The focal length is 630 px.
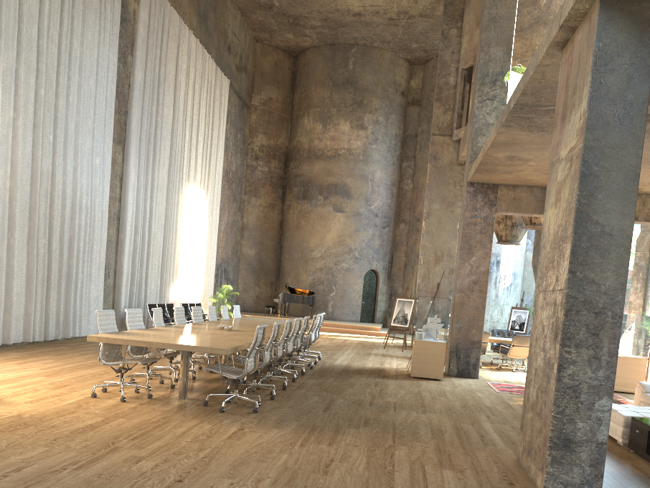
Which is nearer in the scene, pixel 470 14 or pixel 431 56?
pixel 470 14

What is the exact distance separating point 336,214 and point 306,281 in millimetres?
3056

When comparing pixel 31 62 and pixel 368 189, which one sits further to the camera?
pixel 368 189

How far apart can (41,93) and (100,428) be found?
8016mm

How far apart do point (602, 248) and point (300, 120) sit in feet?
77.9

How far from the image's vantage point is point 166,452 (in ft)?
16.8

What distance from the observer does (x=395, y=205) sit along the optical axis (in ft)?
91.6

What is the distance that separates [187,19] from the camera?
19638 mm

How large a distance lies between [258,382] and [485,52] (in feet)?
25.8

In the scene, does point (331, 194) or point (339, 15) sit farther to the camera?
point (331, 194)

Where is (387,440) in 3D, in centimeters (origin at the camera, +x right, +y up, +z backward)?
(64, -200, -624)

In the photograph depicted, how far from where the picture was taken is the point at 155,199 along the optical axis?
17312 millimetres

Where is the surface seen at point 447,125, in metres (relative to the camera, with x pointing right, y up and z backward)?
(3.72, 3.55, -19.93)

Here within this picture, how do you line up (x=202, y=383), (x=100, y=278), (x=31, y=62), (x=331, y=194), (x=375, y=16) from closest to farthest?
(x=202, y=383) → (x=31, y=62) → (x=100, y=278) → (x=375, y=16) → (x=331, y=194)

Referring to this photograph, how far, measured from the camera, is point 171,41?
18.0 m

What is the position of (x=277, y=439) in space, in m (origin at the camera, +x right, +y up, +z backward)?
(-0.46, -1.88, -5.89)

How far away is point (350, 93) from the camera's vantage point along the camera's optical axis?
2689 cm

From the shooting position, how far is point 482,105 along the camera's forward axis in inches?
504

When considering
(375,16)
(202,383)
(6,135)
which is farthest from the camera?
(375,16)

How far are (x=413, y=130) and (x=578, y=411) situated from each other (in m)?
24.5

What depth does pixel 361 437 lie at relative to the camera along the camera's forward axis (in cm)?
628

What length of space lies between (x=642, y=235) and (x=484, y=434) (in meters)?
11.6

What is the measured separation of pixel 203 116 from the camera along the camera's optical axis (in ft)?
68.6
